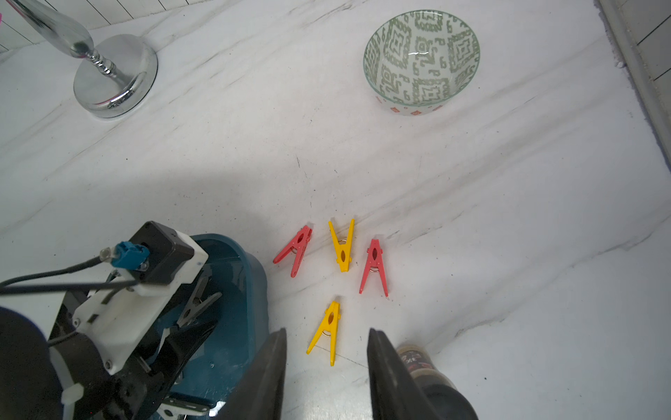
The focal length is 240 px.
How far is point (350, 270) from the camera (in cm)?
26.4
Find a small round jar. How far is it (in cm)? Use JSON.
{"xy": [414, 357], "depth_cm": 20.0}
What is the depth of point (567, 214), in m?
0.24
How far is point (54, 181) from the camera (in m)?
0.38
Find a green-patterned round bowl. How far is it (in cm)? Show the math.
Position in the image: (421, 57)
Edges: (392, 18), (449, 98)
Size in the image = sqrt((449 - 392)**2 + (98 - 18)**2) = 98 px
Actual size ~ 11.0 cm
Distance from the camera = focal length * actual size / size in the image = 240 * 11.0 / 98 = 26.9 cm
